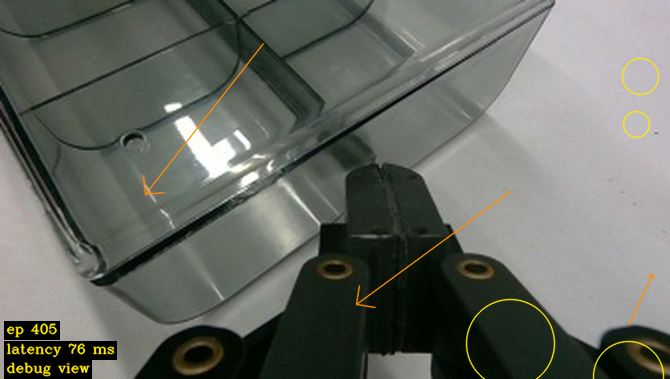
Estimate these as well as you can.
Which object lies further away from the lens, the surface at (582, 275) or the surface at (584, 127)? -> The surface at (584, 127).
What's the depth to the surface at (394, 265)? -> 72 mm.
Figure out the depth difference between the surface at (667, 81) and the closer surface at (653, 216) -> 29 mm.
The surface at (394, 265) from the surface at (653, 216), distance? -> 103 mm.
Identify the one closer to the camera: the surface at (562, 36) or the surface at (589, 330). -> The surface at (589, 330).
